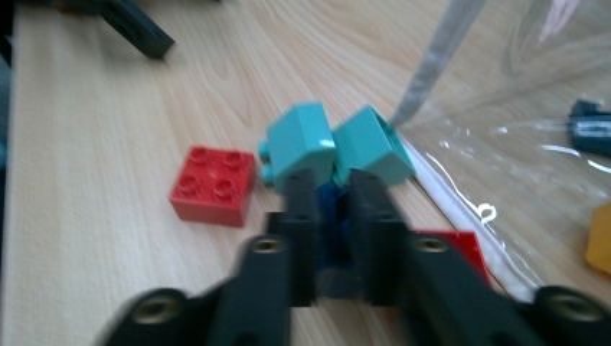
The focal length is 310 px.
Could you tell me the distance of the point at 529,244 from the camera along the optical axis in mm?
150

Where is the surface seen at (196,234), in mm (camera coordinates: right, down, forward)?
(-51, 29, 146)

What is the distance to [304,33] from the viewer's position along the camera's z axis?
25.2 centimetres

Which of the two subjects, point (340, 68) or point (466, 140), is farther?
point (340, 68)

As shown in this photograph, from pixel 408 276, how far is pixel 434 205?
10.0cm

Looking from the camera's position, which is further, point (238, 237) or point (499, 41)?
point (499, 41)

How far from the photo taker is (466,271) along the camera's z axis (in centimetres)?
6.1

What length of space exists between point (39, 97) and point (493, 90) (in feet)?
0.99

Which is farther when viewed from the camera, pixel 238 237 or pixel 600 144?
pixel 600 144

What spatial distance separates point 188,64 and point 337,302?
0.612 ft

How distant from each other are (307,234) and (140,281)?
0.10m

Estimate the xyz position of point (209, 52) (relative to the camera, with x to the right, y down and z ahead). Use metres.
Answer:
(-0.071, -0.089, 0.231)

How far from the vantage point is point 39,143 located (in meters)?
0.17

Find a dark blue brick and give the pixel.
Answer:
(329, 209)

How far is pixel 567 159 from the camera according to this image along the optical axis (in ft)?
0.60

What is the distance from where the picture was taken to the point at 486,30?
0.27 metres

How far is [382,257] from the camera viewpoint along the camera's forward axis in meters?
0.08

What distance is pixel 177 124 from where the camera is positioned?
0.19 meters
